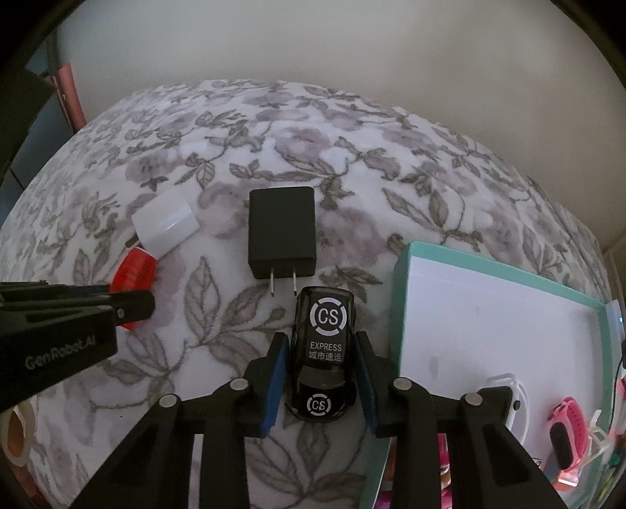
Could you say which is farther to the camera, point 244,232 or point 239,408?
point 244,232

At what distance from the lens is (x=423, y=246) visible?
126mm

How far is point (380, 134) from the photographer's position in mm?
233

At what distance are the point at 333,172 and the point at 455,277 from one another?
12.9 centimetres

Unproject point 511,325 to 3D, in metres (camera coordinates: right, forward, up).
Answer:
(0.145, 0.134, -0.037)

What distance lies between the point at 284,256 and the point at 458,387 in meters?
0.128

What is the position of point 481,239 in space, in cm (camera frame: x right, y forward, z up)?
(14.2, 17.1, 3.1)

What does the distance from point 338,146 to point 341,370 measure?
0.204 meters

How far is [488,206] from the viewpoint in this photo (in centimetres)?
19.0

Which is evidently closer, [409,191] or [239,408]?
[239,408]

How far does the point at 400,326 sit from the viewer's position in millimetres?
106

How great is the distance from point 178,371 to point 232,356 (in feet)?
0.118

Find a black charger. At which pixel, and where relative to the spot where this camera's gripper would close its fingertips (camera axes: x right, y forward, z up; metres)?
[282,231], offset (-0.020, 0.001, 0.061)

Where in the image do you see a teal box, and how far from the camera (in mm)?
[403, 282], 118 mm

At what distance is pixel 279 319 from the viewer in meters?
0.134

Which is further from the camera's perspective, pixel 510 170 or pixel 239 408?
pixel 510 170

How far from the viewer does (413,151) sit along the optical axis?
0.729 feet

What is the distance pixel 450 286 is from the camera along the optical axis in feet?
0.474

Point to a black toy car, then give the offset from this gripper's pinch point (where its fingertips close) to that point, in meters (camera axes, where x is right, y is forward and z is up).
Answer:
(323,352), offset (0.002, -0.028, 0.003)

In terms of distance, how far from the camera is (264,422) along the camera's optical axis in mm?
64
